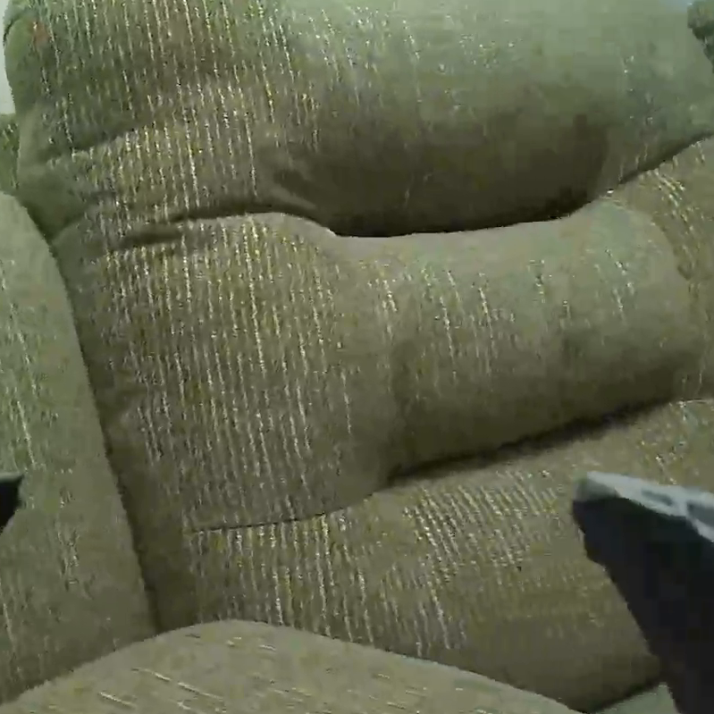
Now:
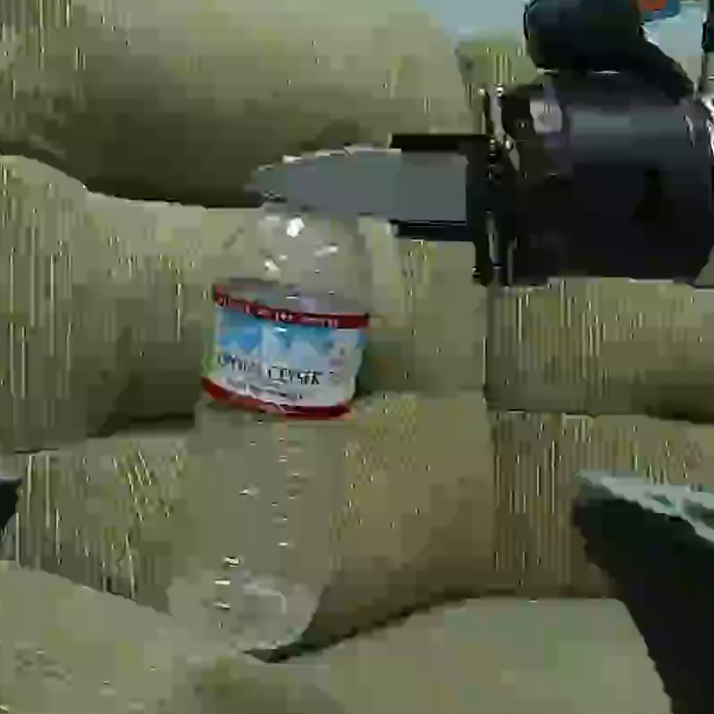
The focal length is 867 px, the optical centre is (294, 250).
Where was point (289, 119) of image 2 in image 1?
[530, 125]
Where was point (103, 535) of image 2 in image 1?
[409, 595]
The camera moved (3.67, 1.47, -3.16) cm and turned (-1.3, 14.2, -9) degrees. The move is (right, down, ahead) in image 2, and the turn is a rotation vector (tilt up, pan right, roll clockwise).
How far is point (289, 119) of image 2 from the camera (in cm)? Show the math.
In image 1: (530, 125)
Lens distortion: small
With the camera's turn undone = (530, 125) rotated by (1.3, -14.2, 9) degrees = (328, 131)
Disparity in x = 328 - 289 = 39 px
Pixels from centre = 328 - 294 = 34 px
Depth = (focal length * move right - pixels from centre * move ahead) / disparity = (867 * 3.67 - 34 * (-3.16)) / 39 = (3181.89 - (-107.44)) / 39 = 3289.33 / 39 = 84.3 cm
